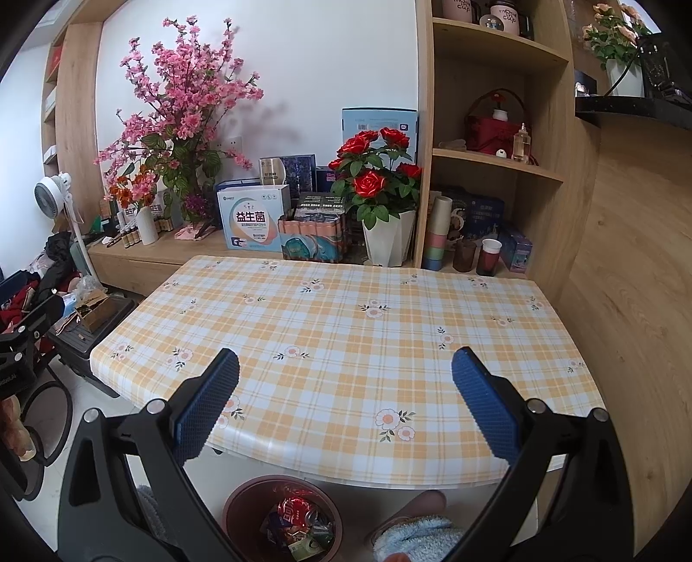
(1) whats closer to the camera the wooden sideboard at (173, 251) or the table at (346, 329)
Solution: the table
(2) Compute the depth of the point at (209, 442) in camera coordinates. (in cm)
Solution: roughly 34.0 centimeters
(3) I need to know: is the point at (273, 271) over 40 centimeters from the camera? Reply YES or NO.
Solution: YES
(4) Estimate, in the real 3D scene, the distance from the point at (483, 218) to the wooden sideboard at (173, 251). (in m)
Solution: roughly 1.309 meters
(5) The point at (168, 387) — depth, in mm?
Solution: roughly 400 millimeters
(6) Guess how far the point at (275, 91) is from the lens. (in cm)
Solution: roughly 89.6 centimeters
